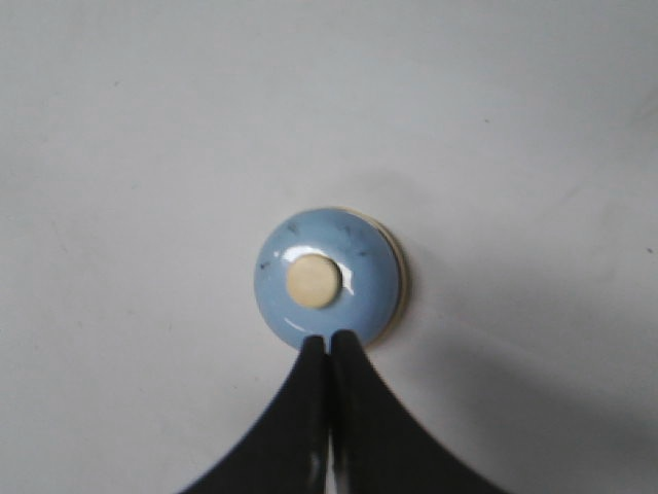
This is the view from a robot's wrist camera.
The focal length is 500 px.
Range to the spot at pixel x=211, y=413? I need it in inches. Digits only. 9.2
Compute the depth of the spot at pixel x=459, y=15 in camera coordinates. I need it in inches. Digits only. 8.9
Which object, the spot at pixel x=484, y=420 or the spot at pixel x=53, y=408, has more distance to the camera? spot at pixel x=53, y=408
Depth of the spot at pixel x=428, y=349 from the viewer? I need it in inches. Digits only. 8.6
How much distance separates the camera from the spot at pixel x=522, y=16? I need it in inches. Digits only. 8.7
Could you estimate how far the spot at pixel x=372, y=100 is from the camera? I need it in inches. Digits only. 9.1
